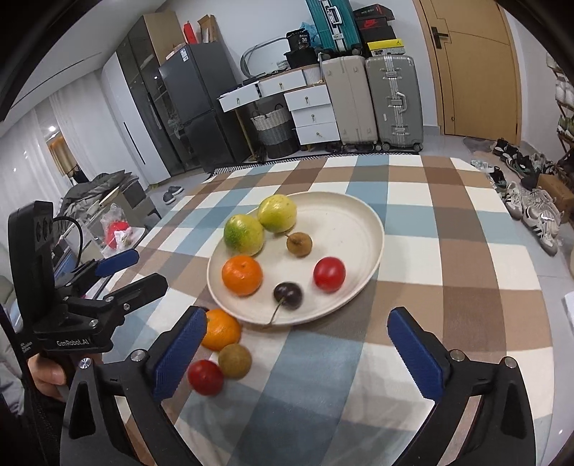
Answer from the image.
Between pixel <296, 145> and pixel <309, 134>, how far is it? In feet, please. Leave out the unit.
0.8
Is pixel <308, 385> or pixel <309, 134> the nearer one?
pixel <308, 385>
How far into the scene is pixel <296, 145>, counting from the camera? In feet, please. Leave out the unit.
5.9
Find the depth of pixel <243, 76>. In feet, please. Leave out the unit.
5.5
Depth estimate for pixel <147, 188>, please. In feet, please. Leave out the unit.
9.4
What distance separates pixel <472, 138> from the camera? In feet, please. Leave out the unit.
4.3
